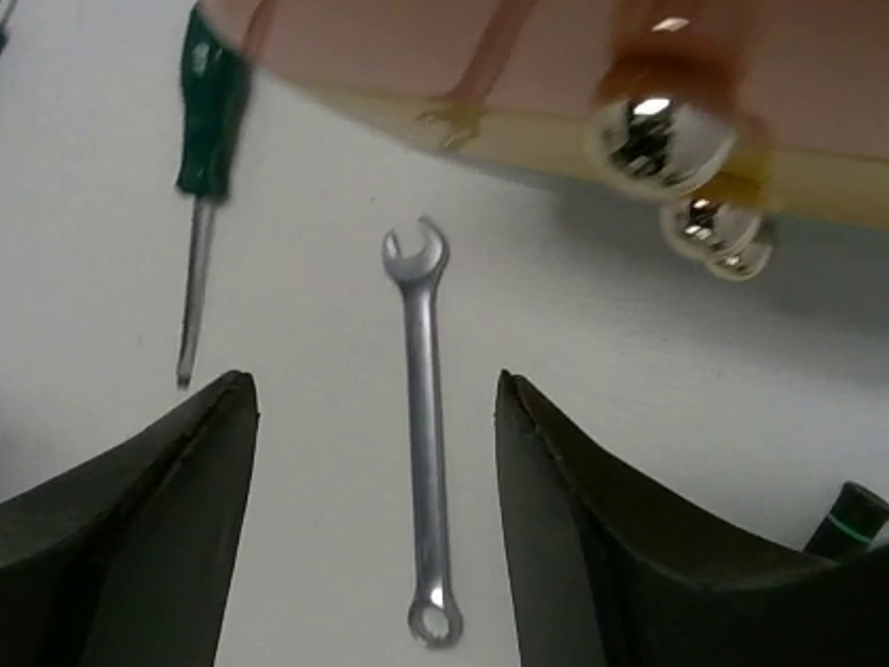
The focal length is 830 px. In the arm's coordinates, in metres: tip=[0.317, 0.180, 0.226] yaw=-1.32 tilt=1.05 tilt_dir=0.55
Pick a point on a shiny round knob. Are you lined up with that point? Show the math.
Shiny round knob: at (659, 147)
Spot straight below the gripper: (634, 387)
Gap right in the picture ~ 0.053 m
Gap up in the picture ~ 0.037 m
Picture right, in the arm's axes = (cos(yaw), sin(yaw)) = (cos(-1.32), sin(-1.32)) = (0.248, -0.969)
Picture up, in the arm's axes = (-sin(yaw), cos(yaw)) = (0.969, 0.248)
Move = gap right * picture right + gap up * picture up = 0.053 * (0.248, -0.969) + 0.037 * (0.969, 0.248) = (0.049, -0.042) m
Target = tip + move = (0.317, 0.180) + (0.049, -0.042) = (0.366, 0.138) m
Distance to move = sqrt(0.049**2 + (-0.042)**2) = 0.065 m
Lined up (within 0.02 m)? 0.065 >= 0.02, so no
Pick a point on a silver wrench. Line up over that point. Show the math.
Silver wrench: at (434, 617)
Spot straight below the gripper: (634, 387)
Gap right in the picture ~ -0.089 m
Gap up in the picture ~ -0.102 m
Picture right, in the arm's axes = (cos(yaw), sin(yaw)) = (cos(-1.32), sin(-1.32)) = (0.248, -0.969)
Picture up, in the arm's axes = (-sin(yaw), cos(yaw)) = (0.969, 0.248)
Move = gap right * picture right + gap up * picture up = -0.089 * (0.248, -0.969) + (-0.102) * (0.969, 0.248) = (-0.121, 0.061) m
Target = tip + move = (0.317, 0.180) + (-0.121, 0.061) = (0.196, 0.241) m
Distance to move = sqrt((-0.121)**2 + 0.061**2) = 0.136 m
Lined up before the move (within 0.02 m)? 0.136 >= 0.02, so no
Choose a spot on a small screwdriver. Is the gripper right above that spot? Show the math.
Small screwdriver: at (219, 77)
Spot straight below the gripper: (634, 387)
Gap right in the picture ~ -0.192 m
Gap up in the picture ~ 0.149 m
Picture right, in the arm's axes = (cos(yaw), sin(yaw)) = (cos(-1.32), sin(-1.32)) = (0.248, -0.969)
Picture up, in the arm's axes = (-sin(yaw), cos(yaw)) = (0.969, 0.248)
Move = gap right * picture right + gap up * picture up = -0.192 * (0.248, -0.969) + 0.149 * (0.969, 0.248) = (0.097, 0.223) m
Target = tip + move = (0.317, 0.180) + (0.097, 0.223) = (0.414, 0.403) m
Distance to move = sqrt(0.097**2 + 0.223**2) = 0.243 m
Lined up (within 0.02 m)? 0.243 >= 0.02, so no
